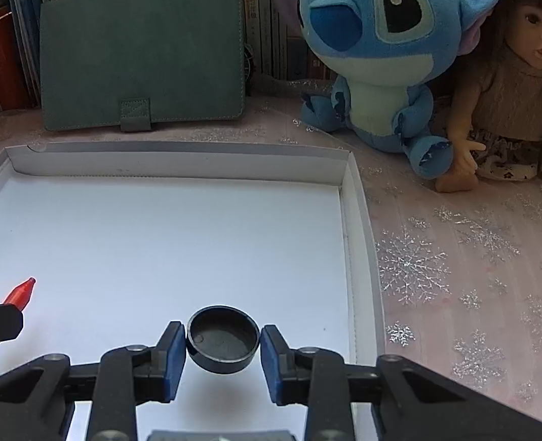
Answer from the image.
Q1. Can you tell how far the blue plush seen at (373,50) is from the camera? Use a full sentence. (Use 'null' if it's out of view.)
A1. The blue plush seen at (373,50) lies at roughly 25.0 centimetres from the camera.

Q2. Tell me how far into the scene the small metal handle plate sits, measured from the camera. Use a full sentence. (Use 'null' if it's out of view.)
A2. null

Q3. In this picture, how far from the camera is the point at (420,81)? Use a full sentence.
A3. The depth of the point at (420,81) is 27.1 centimetres.

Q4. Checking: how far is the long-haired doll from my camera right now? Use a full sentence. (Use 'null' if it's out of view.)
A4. In this image, the depth of the long-haired doll is roughly 27.9 centimetres.

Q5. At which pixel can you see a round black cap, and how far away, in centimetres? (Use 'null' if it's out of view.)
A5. (223,345), 14.9 centimetres

